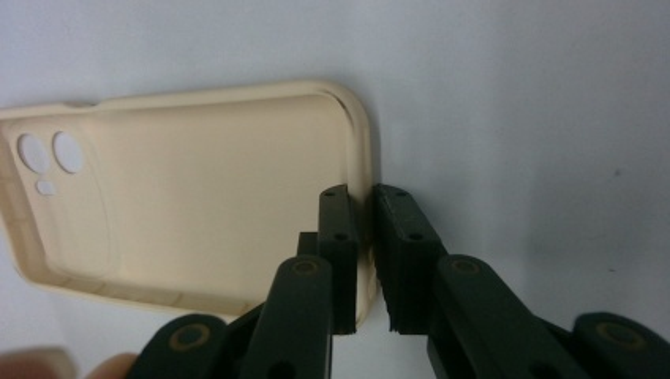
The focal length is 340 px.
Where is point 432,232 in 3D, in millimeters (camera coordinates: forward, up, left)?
(73, -9, -21)

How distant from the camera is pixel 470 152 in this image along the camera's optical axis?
9.7 cm

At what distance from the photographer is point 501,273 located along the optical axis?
0.10 meters

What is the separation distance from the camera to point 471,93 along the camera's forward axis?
3.65 inches

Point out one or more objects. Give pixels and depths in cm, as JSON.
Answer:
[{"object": "cream phone case", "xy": [196, 196], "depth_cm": 12.0}]

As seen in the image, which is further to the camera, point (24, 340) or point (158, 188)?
point (24, 340)

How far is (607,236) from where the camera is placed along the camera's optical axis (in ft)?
0.30

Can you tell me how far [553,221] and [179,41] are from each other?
13.0 centimetres

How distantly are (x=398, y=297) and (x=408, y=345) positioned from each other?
59 millimetres

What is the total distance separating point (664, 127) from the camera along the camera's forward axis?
8.2 centimetres

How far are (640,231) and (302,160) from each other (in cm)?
9.3

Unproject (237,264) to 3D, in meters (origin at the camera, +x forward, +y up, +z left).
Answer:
(0.124, -0.027, 0.035)

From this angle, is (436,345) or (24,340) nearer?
(436,345)

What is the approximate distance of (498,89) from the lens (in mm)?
91

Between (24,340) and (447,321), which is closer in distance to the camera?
(447,321)

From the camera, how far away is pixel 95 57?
12.8cm

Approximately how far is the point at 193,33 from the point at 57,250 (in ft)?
0.42

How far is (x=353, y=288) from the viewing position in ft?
0.24
